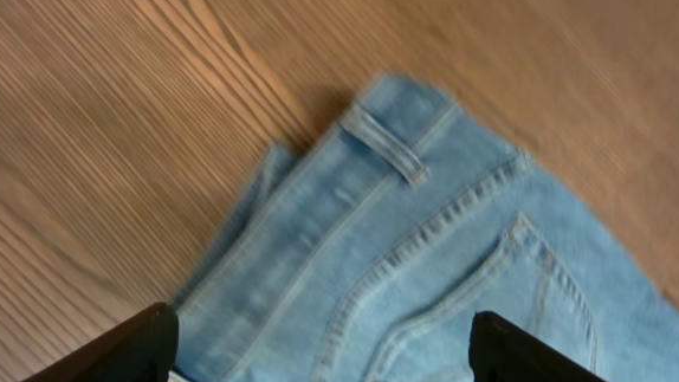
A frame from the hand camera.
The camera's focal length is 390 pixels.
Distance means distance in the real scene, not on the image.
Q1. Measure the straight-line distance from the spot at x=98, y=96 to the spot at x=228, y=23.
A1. around 0.098 m

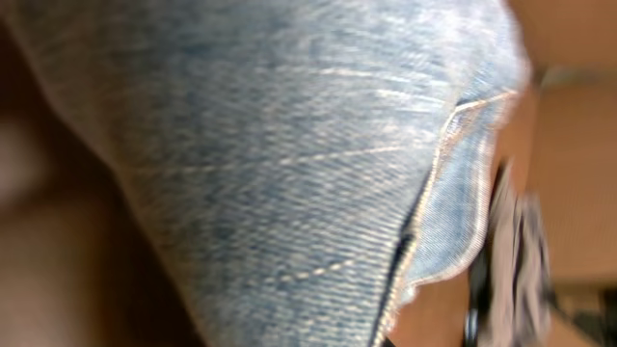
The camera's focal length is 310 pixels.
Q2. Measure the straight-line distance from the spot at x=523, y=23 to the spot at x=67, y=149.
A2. around 0.713 m

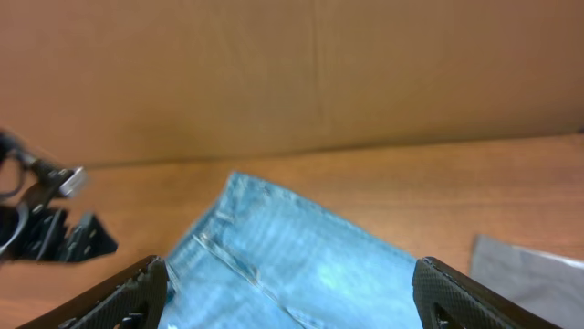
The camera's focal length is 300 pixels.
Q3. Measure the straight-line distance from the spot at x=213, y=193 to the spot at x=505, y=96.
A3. around 0.697 m

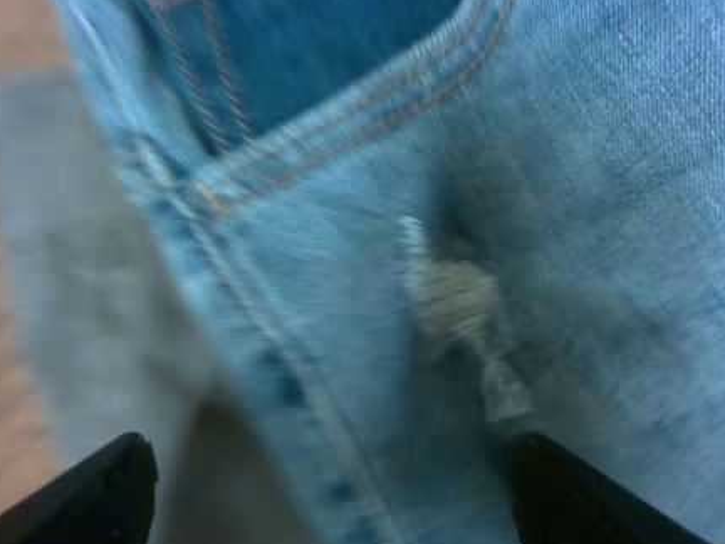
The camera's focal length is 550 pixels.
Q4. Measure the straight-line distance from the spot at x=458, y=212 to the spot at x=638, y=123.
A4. around 0.035 m

